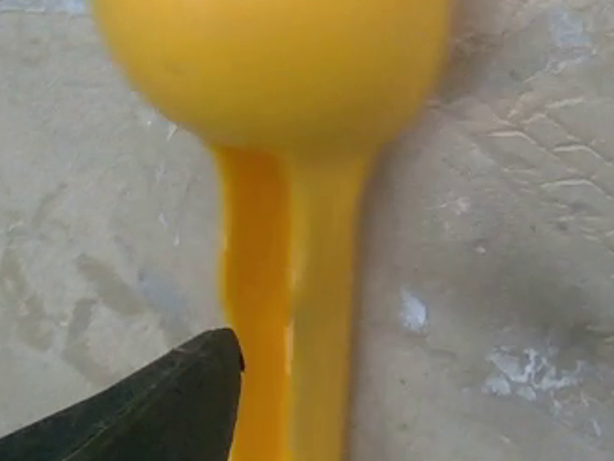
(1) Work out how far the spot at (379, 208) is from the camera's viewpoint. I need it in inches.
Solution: 7 inches
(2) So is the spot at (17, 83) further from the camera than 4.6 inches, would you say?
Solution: yes
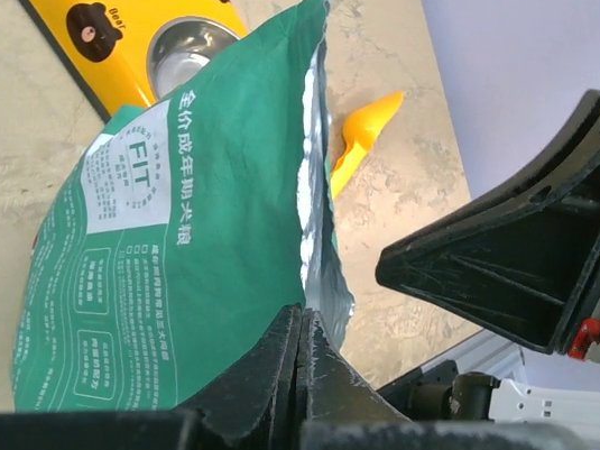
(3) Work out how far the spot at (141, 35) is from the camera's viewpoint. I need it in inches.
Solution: 19 inches
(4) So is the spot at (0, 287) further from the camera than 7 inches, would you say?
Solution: yes
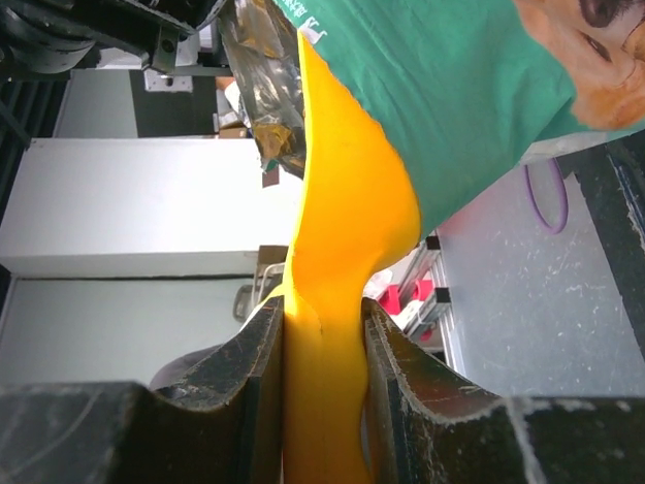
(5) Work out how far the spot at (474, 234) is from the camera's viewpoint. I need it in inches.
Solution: 28 inches
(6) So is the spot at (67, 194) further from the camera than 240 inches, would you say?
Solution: no
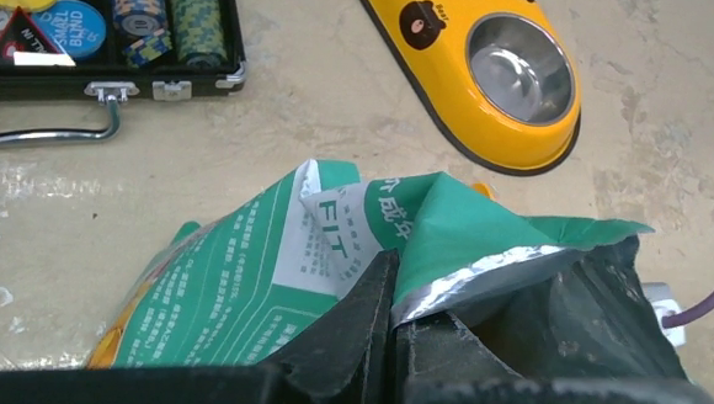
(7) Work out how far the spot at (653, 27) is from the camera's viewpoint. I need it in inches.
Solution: 28 inches
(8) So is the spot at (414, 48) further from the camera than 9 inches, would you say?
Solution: yes
